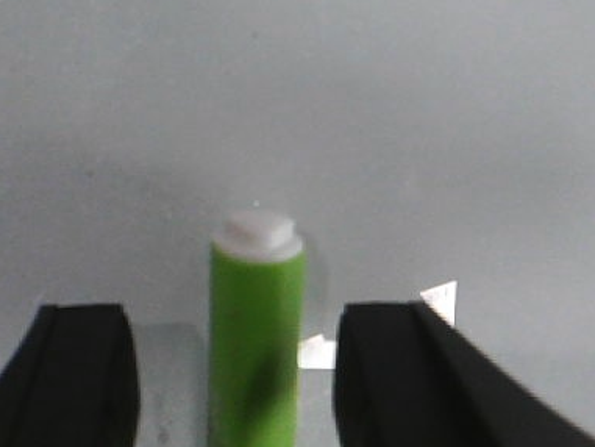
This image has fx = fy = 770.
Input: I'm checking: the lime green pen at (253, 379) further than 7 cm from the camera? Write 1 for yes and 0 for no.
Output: 1
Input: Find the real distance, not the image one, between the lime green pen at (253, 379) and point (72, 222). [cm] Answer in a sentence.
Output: I get 4.2 cm.
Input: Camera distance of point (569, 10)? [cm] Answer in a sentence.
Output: Its depth is about 13.4 cm.
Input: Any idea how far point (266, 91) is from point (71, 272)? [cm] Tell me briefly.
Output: Approximately 4.8 cm.
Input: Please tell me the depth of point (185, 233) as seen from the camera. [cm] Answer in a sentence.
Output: I'd say 13.8 cm.
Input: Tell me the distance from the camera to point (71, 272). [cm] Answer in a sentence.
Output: It's roughly 13.8 cm from the lens.
